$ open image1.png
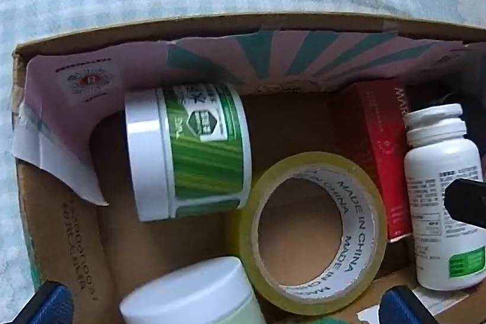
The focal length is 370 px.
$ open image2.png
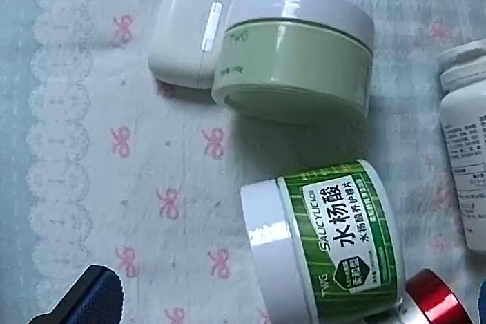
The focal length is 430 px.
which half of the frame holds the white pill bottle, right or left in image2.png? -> right
